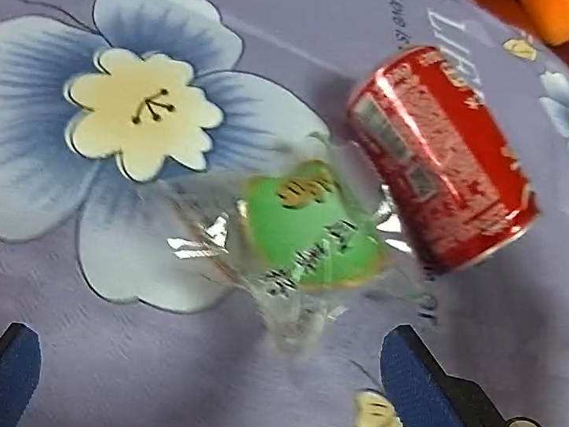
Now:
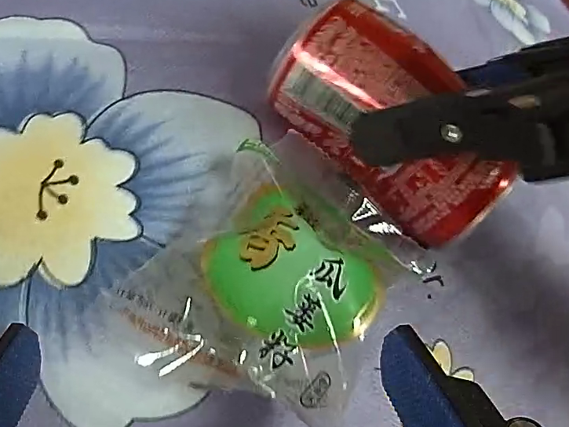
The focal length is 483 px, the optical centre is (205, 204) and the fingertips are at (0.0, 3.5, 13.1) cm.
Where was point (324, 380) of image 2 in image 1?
[307, 317]
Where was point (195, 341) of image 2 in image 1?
[217, 245]
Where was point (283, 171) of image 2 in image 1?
[334, 165]
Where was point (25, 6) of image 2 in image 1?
out of view
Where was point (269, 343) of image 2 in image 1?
[274, 272]
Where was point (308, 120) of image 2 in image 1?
[371, 140]
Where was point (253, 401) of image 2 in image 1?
[244, 327]
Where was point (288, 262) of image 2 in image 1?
[313, 211]
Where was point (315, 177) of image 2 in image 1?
[358, 182]
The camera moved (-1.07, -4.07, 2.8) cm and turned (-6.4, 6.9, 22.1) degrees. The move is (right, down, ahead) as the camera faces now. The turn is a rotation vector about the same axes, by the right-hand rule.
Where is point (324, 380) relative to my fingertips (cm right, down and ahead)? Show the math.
In image 1: (307, 317)
Lens distortion: large, but it mostly cancels out here
Without the rotation = (307, 317) rotated by (6.4, -6.9, -22.1) degrees = (271, 227)
Shift in y = 227 - 380 = -153 px
Pixels from centre = 227 - 204 = 23 px
Depth = (focal length * move down - pixels from centre * move ahead) / shift = (483 * (-4.07) - 23 * 2.8) / (-153) = (-1965.81 - 64.4) / (-153) = -2030.21 / (-153) = 13.3 cm
Right of the camera: about 3.5 cm
Down from the camera: about 5.2 cm
Offset = (right, down, depth) - fingertips = (3.5, 5.2, 13.3) - (0.0, 3.5, 13.1) = (3.5, 1.7, 0.2) cm
Would the fingertips close on that exact spot? maybe
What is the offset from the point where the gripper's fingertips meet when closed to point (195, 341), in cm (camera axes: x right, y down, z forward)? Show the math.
In image 1: (217, 245)
Lens distortion: small
Without the rotation = (217, 245) rotated by (6.4, -6.9, -22.1) degrees = (164, 196)
Shift in y = 196 - 341 = -145 px
Pixels from centre = 196 - 204 = -8 px
Depth = (focal length * move down - pixels from centre * move ahead) / shift = (483 * (-4.07) - (-8) * 2.8) / (-145) = (-1965.81 - (-22.4)) / (-145) = -1943.41 / (-145) = 13.4 cm
Right of the camera = (x - centre x) * depth / focal length = (195 - 205) * 13.4 / 483 = -0.3 cm
Down from the camera = (y - centre y) * depth / focal length = (341 - 204) * 13.4 / 483 = 3.8 cm
Offset = (right, down, depth) - fingertips = (-0.3, 3.8, 13.4) - (0.0, 3.5, 13.1) = (-0.3, 0.3, 0.3) cm
Would the fingertips close on that exact spot? yes
